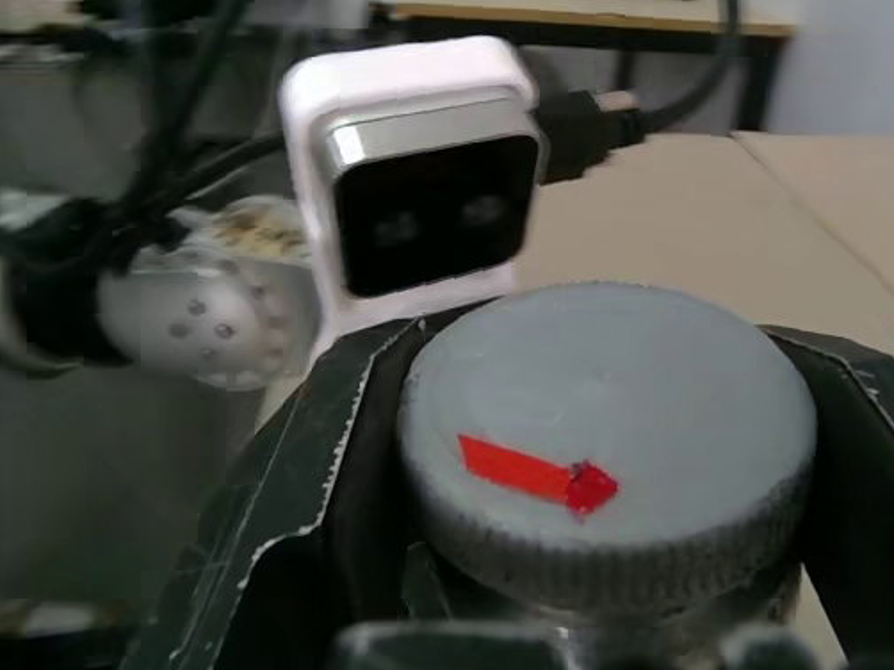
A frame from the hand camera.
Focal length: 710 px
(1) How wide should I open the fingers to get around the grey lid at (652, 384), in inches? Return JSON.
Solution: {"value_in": 1.6}
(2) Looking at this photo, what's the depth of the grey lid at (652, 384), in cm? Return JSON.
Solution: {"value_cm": 7.6}
